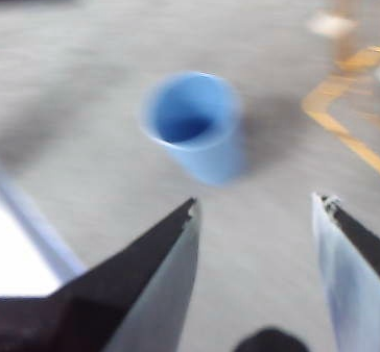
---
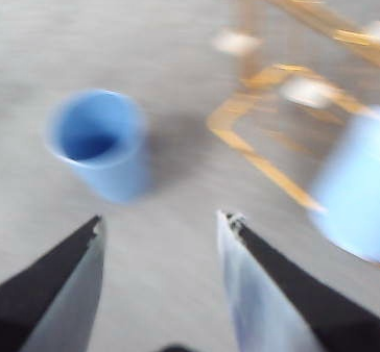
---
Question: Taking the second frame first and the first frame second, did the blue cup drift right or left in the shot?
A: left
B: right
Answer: B

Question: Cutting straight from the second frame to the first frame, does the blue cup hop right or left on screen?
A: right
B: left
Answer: A

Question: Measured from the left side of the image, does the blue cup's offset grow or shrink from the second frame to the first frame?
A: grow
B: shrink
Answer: A

